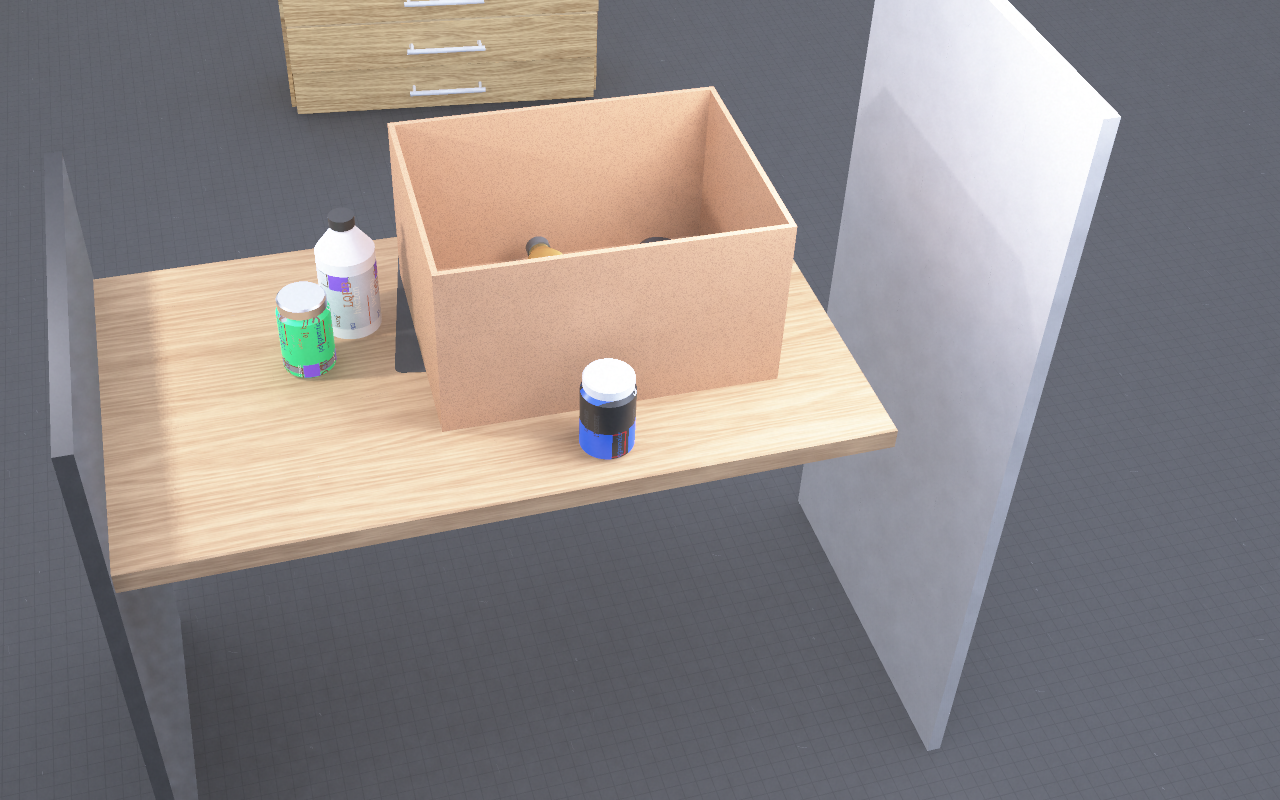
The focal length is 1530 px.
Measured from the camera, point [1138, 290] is 3.07 meters away.
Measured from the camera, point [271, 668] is 2.30 meters away.
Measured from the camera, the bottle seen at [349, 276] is 1.77 meters away.
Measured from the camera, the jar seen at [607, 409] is 1.64 meters away.
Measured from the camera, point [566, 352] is 1.69 meters away.
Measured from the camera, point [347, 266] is 1.76 meters away.
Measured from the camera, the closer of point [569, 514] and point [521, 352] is point [521, 352].
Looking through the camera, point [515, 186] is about 1.89 meters away.
